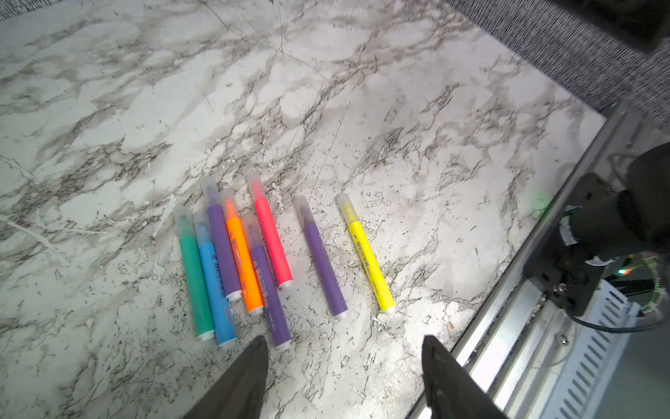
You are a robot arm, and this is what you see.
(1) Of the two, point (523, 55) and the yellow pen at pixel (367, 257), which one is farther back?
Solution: Point (523, 55).
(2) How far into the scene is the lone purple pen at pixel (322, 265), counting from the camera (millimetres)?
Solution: 248 mm.
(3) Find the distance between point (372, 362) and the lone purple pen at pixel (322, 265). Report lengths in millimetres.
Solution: 101 mm.
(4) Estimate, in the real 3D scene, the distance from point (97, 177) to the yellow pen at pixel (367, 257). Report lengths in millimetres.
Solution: 316 mm.
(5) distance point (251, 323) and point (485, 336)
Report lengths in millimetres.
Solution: 243 mm.
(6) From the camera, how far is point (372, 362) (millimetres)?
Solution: 229 mm.
